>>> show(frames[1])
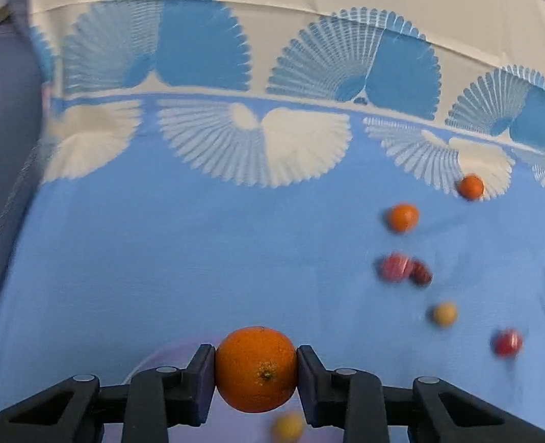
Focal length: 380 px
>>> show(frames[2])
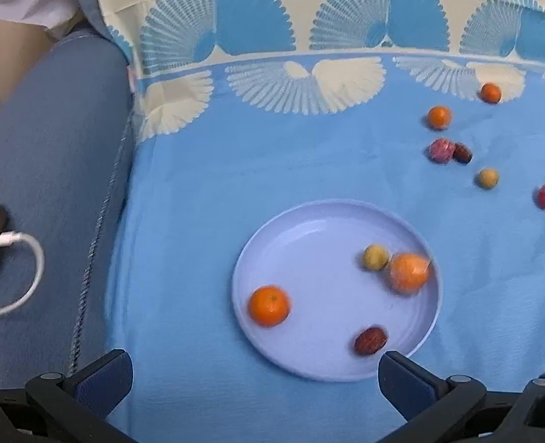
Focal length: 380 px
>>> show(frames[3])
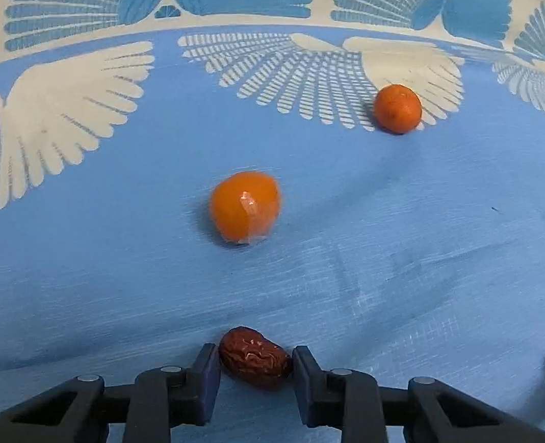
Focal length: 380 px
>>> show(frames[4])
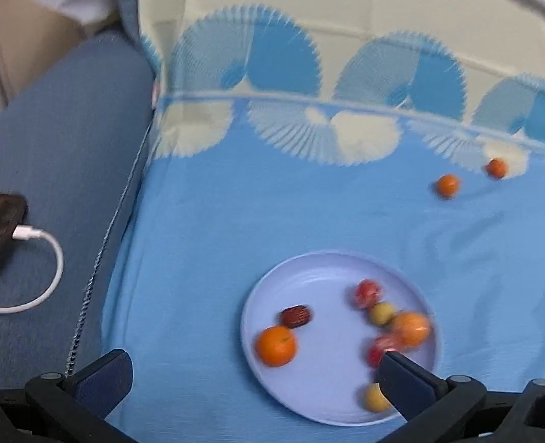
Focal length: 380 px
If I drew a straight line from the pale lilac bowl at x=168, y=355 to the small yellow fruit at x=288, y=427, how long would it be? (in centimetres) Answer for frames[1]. 11.6 centimeters
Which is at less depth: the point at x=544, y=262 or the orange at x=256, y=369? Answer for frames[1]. the orange at x=256, y=369
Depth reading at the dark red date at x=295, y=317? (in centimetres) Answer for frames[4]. 36.0 centimeters
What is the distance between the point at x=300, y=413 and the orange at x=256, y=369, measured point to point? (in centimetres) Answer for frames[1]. 18.3 centimeters
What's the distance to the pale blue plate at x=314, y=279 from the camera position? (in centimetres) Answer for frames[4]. 40.7 centimeters
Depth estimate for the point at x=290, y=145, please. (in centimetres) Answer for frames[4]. 60.7 centimeters
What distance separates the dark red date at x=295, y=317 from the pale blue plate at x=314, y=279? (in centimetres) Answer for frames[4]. 6.1 centimeters
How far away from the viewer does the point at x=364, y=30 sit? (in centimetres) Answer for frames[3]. 35.1 centimeters
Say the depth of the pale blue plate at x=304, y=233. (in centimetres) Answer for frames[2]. 40.4 centimeters
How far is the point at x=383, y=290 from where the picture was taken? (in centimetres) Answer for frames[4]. 39.9 centimeters
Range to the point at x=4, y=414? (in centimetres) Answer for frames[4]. 6.0 centimeters
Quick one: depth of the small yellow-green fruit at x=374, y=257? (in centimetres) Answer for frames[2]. 35.9 centimeters
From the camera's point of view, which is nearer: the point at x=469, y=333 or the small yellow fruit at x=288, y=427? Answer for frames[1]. the small yellow fruit at x=288, y=427
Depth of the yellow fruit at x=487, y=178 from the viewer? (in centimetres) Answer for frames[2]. 42.4 centimeters
